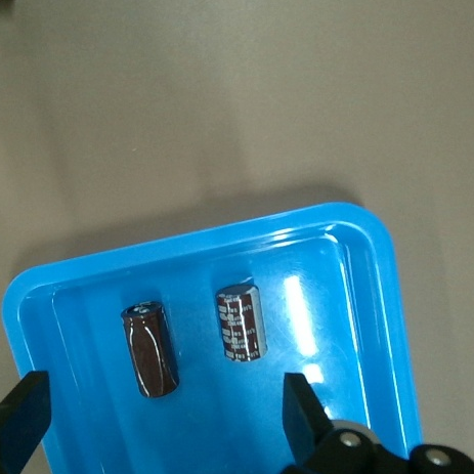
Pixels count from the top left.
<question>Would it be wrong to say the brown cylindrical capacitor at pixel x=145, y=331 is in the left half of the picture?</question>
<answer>no</answer>
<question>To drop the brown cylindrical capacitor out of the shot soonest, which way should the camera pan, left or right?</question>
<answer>right</answer>
